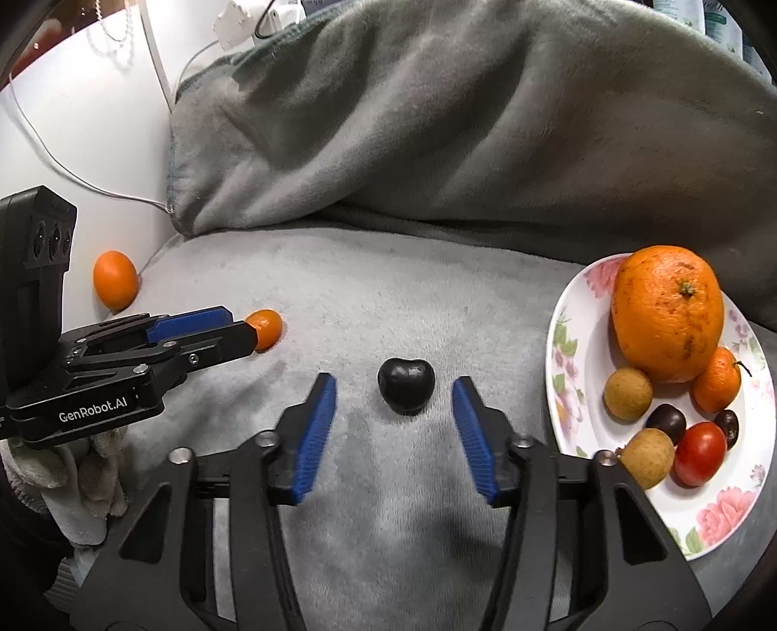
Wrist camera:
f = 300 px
If this shot were printed on clear film and looked at from the front, would the stray orange fruit located at <268, 325> appear on the left or right of the dark round cherry located at <406, 382>?
=> left
With zero at the image's left edge, would a horizontal ruler reading at the dark round cherry located at <406, 382> exceed one at the stray orange fruit located at <268, 325>?
=> yes
